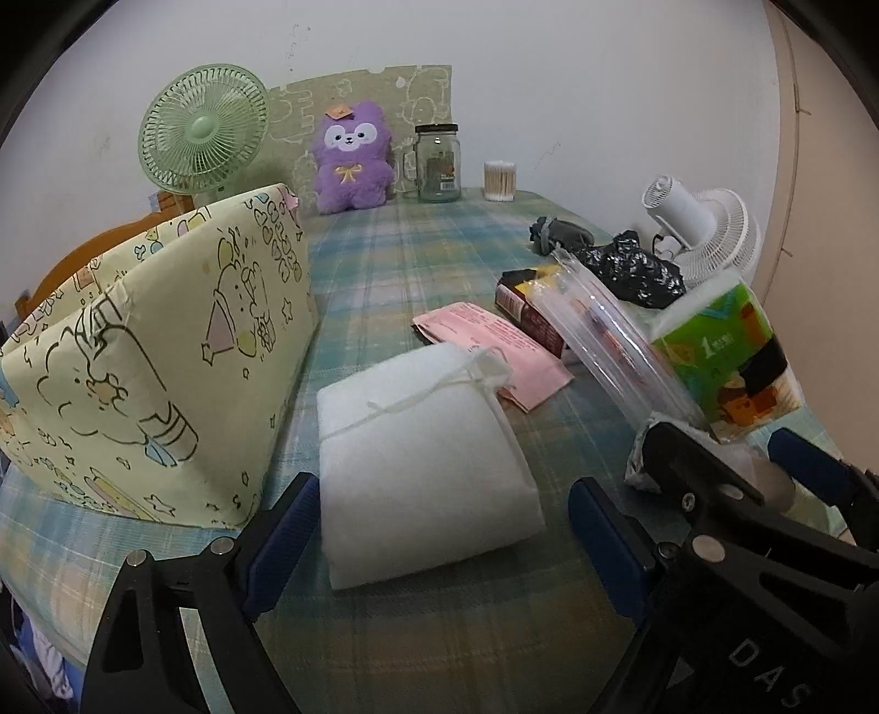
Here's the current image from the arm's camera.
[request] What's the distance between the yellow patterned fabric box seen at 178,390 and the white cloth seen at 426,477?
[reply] 0.077m.
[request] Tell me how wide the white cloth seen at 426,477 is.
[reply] 0.068m.
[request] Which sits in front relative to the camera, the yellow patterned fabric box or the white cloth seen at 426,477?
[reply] The yellow patterned fabric box.
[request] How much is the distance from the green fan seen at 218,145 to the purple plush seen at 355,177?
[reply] 0.238m.
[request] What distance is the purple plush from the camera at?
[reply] 0.467m.
